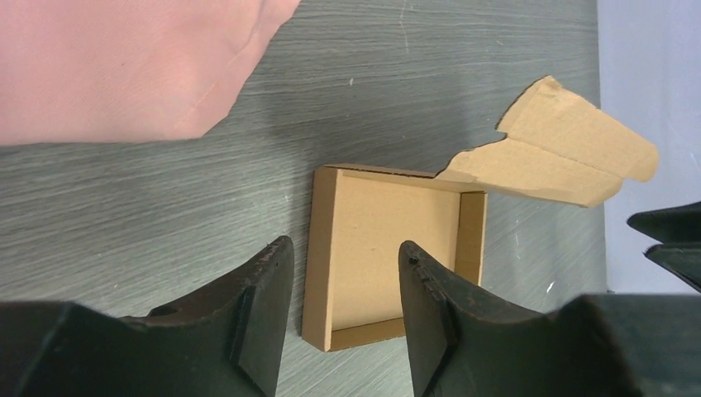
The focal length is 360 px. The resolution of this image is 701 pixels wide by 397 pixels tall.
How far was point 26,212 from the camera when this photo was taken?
171 mm

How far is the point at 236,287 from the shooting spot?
89 millimetres

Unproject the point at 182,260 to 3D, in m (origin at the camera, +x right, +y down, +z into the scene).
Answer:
(-0.103, 0.036, 0.217)

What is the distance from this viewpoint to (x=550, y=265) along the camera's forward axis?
0.57 meters

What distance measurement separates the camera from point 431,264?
0.352ft

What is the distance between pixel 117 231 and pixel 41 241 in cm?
3.2

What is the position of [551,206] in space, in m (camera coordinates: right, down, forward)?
(0.320, 0.009, 0.563)

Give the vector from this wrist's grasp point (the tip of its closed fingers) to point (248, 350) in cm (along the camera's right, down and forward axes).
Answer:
(-2.1, 1.6, -6.9)

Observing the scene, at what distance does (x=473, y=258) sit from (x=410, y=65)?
0.21 metres

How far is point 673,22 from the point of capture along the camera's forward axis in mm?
597

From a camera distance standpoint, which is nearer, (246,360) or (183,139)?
(246,360)

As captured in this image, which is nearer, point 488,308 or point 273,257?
point 488,308

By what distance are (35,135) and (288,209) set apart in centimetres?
14.6

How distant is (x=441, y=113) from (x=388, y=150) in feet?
0.29

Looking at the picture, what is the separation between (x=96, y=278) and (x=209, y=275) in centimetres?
6.1

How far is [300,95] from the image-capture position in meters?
0.27

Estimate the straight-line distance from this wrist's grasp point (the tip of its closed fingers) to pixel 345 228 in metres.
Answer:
0.15

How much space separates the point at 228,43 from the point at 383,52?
150mm

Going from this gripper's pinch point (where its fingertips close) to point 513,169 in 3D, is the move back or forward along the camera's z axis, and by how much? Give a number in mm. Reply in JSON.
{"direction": "forward", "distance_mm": 34}

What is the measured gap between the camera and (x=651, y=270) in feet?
2.35

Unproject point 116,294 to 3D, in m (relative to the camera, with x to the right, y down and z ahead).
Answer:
(-0.129, 0.052, 0.196)

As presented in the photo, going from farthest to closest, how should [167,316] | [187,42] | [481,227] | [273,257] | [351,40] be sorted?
1. [481,227]
2. [351,40]
3. [187,42]
4. [273,257]
5. [167,316]

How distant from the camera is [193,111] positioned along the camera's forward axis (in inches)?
8.06

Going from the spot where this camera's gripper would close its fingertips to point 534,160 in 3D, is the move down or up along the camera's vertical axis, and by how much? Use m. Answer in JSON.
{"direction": "up", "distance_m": 0.039}

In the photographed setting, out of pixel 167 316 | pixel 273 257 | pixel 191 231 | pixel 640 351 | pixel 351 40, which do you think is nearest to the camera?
pixel 640 351

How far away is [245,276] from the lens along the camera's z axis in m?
0.10
